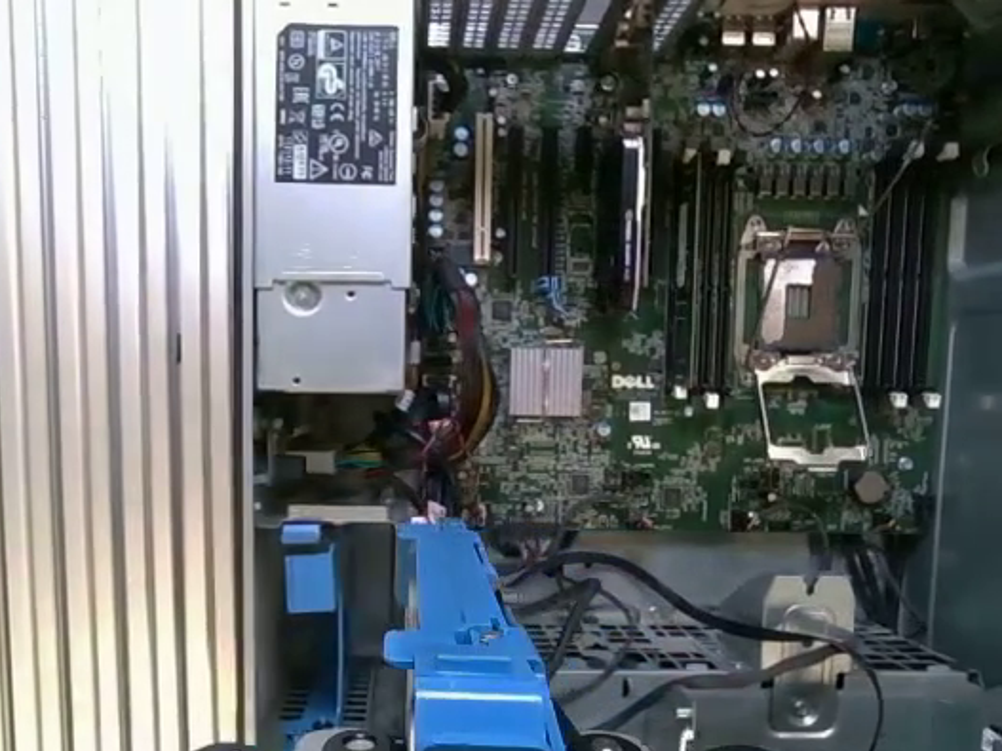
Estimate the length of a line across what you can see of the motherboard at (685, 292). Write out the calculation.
Physical size ≈ 29.8 cm
Endpoints: (681, 530), (690, 45)
Apparent size = sqrt((690 - 681)^2 + (530 - 45)^2) = 485 px
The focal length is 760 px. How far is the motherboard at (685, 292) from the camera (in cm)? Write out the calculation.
Distance from the camera = focal length * physical size / apparent size = 760 * 29.8 / 485 = 46.7 cm
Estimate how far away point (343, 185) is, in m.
0.32
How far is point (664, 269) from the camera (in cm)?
46.6
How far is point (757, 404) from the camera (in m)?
0.47
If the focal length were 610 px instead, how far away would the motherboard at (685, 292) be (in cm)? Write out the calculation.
Distance from the camera = focal length * physical size / apparent size = 610 * 29.8 / 485 = 37.5 cm
